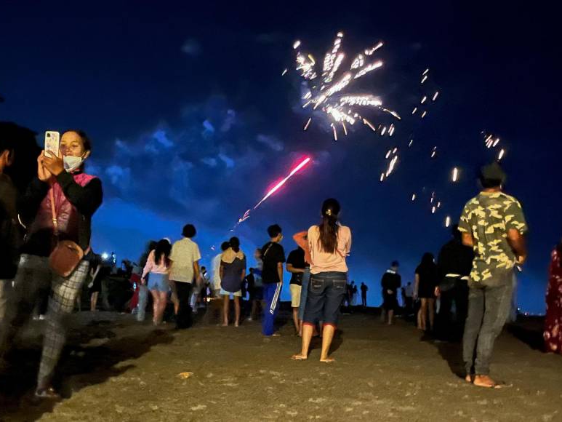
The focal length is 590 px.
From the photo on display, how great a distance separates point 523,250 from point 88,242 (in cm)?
442

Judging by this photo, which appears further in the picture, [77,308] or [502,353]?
[77,308]

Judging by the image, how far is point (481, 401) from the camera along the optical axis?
215 inches

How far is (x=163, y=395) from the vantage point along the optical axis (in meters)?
5.44

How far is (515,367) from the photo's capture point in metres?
7.88

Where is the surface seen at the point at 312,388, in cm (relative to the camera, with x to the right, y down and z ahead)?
(32, 177, 594)

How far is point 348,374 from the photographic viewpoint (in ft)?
22.5

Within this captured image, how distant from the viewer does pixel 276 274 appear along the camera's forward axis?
1171 cm

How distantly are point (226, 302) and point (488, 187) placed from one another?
27.9 feet

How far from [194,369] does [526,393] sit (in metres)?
3.60

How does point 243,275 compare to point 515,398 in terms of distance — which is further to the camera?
point 243,275

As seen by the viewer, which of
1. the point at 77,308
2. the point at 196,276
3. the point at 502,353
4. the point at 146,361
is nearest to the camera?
the point at 146,361

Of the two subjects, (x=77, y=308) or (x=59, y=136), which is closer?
(x=59, y=136)

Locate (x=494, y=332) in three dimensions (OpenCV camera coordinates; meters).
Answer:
(2.27, 1.28, 6.32)

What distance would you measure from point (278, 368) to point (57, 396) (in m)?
2.90

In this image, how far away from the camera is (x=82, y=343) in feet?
29.2

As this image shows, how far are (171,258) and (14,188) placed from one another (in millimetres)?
7870

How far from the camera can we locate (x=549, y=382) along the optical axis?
6751 millimetres

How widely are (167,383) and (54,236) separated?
215 cm

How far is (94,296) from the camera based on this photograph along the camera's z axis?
17.7m

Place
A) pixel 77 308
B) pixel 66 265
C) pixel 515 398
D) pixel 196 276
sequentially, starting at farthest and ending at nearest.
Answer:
pixel 77 308 > pixel 196 276 > pixel 515 398 > pixel 66 265

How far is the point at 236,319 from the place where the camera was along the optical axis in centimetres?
1393

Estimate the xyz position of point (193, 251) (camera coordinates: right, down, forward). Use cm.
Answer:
(-186, 86, 1262)
